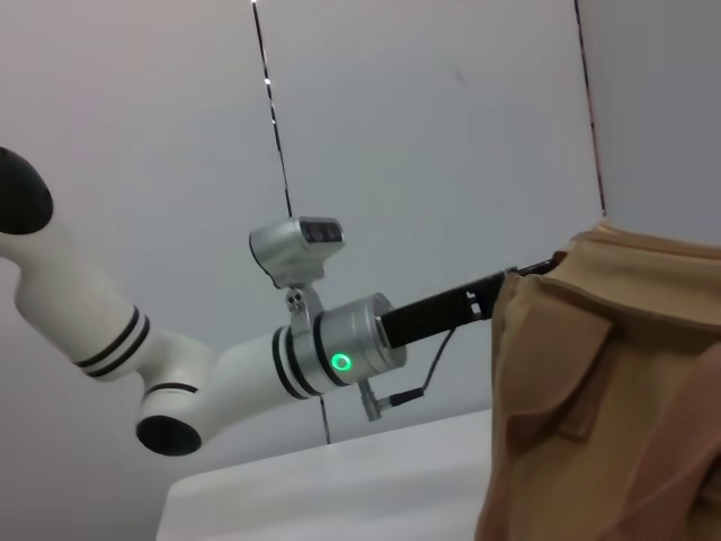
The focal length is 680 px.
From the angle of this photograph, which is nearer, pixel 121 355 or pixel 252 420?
pixel 121 355

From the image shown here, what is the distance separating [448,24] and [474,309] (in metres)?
0.486

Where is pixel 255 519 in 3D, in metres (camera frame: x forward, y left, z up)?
(0.700, 0.115, -0.252)

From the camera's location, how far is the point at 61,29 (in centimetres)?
77.6

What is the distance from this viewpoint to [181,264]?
820 mm

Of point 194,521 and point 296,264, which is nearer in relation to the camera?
point 296,264

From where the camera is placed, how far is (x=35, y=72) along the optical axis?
775 millimetres

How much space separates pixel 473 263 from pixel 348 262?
16.4 centimetres

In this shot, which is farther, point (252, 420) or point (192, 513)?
point (252, 420)

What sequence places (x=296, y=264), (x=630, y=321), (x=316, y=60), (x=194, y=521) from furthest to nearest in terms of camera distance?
(x=316, y=60) > (x=194, y=521) > (x=296, y=264) > (x=630, y=321)

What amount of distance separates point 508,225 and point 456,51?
230mm

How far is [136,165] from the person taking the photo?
2.636ft

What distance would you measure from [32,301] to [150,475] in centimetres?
39.8

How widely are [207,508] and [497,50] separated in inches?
25.47

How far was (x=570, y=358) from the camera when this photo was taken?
0.359 m

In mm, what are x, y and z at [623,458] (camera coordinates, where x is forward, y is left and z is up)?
(326, -121, -88)

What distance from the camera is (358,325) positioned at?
53.1cm

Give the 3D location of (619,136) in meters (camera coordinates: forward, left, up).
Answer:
(0.882, -0.322, 0.173)

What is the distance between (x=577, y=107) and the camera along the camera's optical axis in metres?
0.893

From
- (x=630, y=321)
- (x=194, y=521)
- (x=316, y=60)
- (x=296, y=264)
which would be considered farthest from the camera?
(x=316, y=60)

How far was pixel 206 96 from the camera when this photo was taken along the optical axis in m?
0.811

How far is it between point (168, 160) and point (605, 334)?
604 mm

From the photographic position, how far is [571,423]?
358mm
